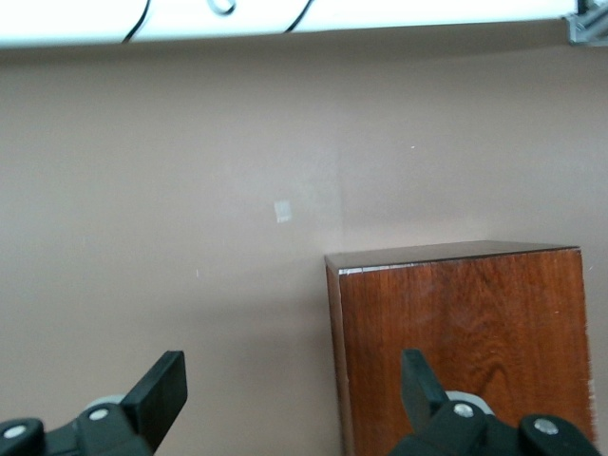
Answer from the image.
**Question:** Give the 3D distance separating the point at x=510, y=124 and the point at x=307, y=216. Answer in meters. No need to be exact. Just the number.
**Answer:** 0.36

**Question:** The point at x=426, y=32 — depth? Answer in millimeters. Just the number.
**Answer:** 588

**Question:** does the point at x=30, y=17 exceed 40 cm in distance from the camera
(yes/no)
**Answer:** yes

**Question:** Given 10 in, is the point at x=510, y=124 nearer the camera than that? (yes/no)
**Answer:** no

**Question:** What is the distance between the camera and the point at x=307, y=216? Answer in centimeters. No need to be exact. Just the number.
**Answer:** 58

